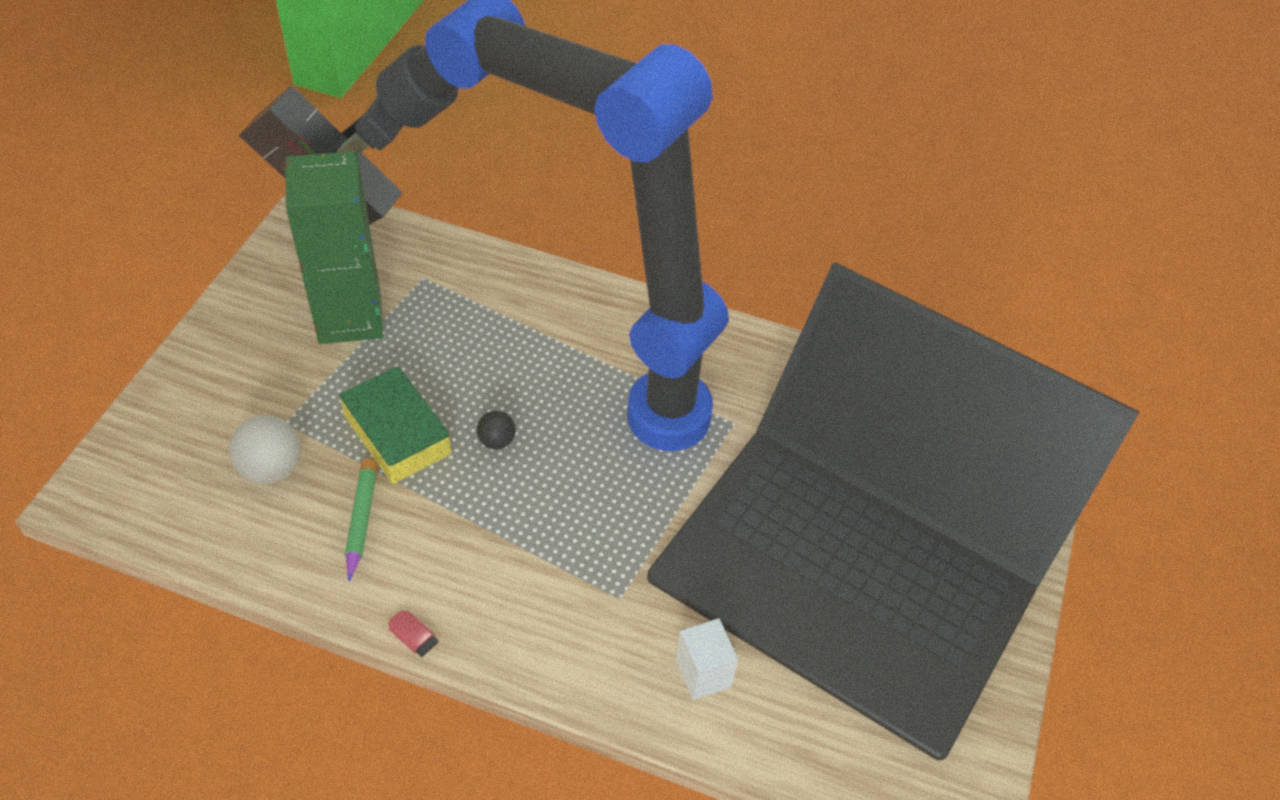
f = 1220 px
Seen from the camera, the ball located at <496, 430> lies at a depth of 122 centimetres.
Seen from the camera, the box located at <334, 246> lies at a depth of 121 centimetres.
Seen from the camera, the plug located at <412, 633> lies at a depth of 110 centimetres.
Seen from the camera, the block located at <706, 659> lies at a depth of 105 centimetres.
